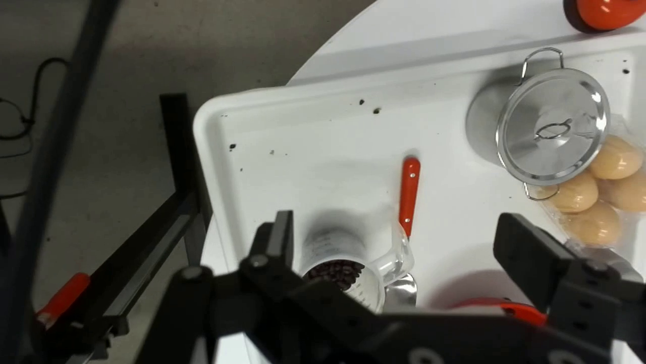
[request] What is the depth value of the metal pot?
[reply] Its depth is about 32.0 centimetres.
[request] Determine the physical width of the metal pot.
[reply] I'd put it at 11.3 centimetres.
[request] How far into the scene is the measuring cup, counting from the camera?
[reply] It's 36.7 centimetres away.
